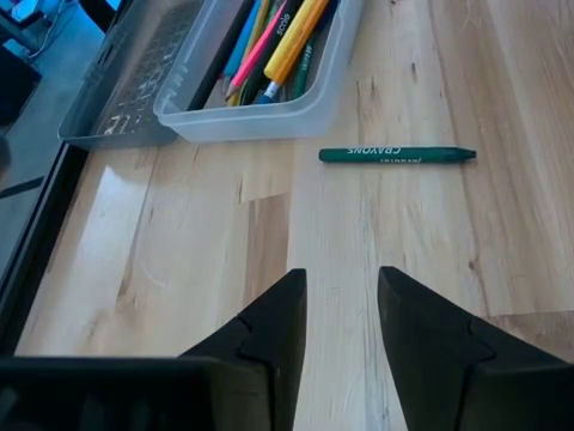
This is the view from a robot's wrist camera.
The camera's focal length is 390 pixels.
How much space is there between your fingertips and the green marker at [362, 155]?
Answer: I'd put it at 129 mm.
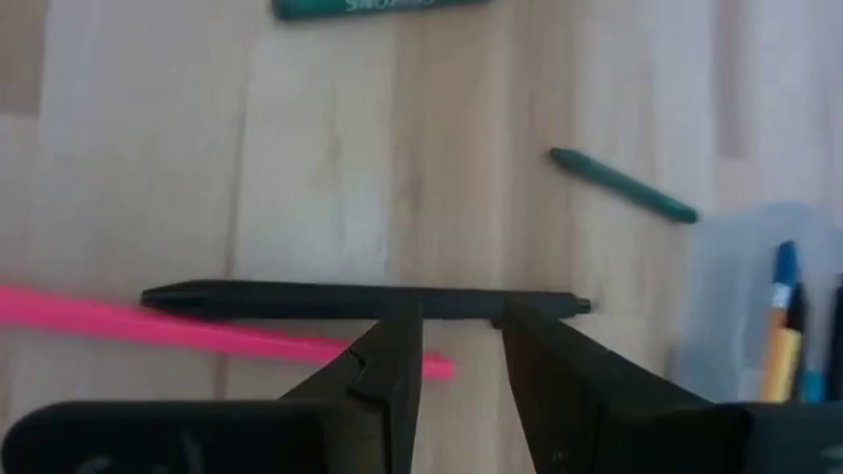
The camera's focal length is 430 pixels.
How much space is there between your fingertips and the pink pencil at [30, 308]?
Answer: I'd put it at 98 mm.
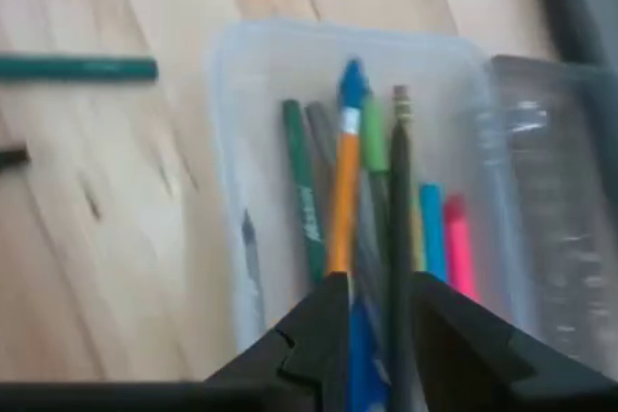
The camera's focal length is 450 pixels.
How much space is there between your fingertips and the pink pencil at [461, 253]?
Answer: I'd put it at 118 mm.
